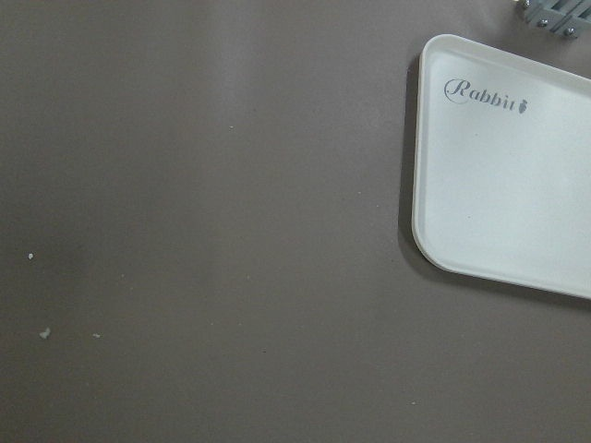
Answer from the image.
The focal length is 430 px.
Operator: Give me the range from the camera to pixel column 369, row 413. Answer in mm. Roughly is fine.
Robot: 284 millimetres.
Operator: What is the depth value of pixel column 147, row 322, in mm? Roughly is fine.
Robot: 267 millimetres.
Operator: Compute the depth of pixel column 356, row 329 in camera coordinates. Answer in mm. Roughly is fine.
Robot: 299 millimetres.
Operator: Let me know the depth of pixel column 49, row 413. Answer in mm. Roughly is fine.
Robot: 241 millimetres.
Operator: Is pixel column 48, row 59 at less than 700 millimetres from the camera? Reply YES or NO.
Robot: YES.
